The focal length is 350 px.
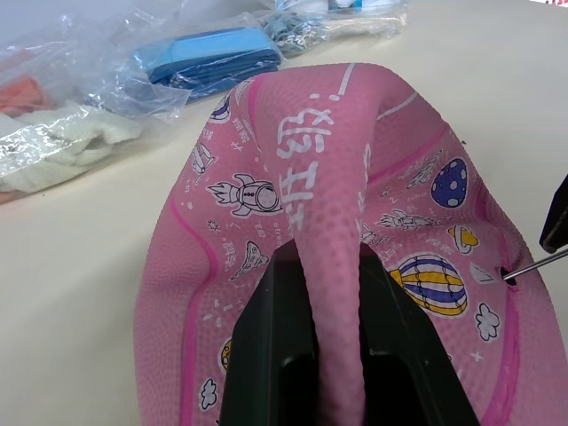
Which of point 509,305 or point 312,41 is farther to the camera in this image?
point 312,41

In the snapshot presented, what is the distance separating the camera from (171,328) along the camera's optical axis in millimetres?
120

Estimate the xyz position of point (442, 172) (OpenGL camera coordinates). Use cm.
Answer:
(6.0, 1.6, -13.3)

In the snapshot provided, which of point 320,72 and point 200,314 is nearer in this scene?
point 320,72

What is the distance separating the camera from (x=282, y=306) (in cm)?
6.0

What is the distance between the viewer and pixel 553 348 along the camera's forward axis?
108mm

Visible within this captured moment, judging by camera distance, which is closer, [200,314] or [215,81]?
[200,314]

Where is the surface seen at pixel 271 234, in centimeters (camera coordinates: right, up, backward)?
(-0.5, -0.8, -12.6)

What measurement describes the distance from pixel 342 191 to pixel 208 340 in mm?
75

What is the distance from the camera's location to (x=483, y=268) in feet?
0.39

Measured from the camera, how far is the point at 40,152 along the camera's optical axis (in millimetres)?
303

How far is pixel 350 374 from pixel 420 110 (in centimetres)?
9.3

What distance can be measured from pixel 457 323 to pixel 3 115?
396 mm

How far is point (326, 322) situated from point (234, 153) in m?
0.07

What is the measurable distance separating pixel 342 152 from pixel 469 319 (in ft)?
0.24

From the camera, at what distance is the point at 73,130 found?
31.5 centimetres

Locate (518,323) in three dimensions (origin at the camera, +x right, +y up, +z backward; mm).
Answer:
(73, -34, -108)

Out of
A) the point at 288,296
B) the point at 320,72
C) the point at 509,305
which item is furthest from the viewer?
the point at 509,305

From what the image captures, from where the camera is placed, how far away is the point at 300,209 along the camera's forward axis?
0.06 metres

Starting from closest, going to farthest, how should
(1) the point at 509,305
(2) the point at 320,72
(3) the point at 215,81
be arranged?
(2) the point at 320,72
(1) the point at 509,305
(3) the point at 215,81

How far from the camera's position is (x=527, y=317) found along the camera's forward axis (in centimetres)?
11.1

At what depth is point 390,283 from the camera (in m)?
0.07
